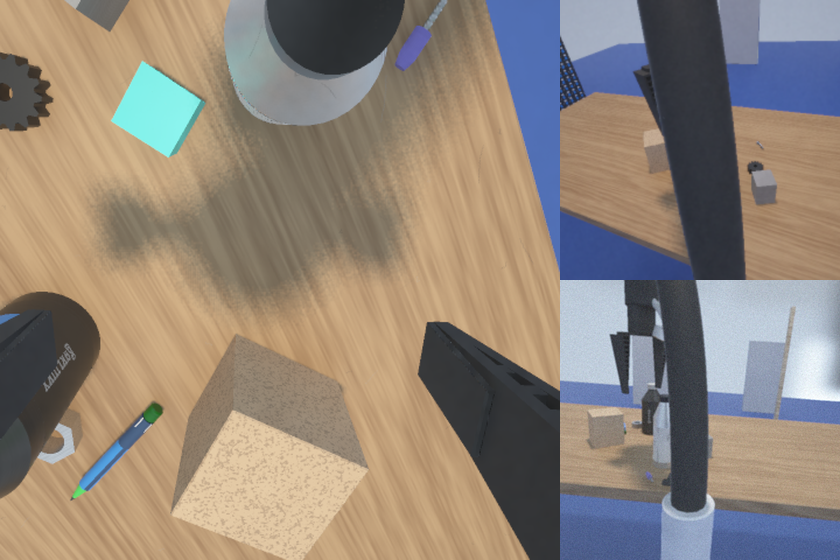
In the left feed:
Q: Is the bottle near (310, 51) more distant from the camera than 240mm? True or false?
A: false
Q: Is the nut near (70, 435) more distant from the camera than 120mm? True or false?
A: true
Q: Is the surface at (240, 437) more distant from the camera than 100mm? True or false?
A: true
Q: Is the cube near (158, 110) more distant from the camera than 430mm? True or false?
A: false
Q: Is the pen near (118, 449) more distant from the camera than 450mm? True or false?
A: false
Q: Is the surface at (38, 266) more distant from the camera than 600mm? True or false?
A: false
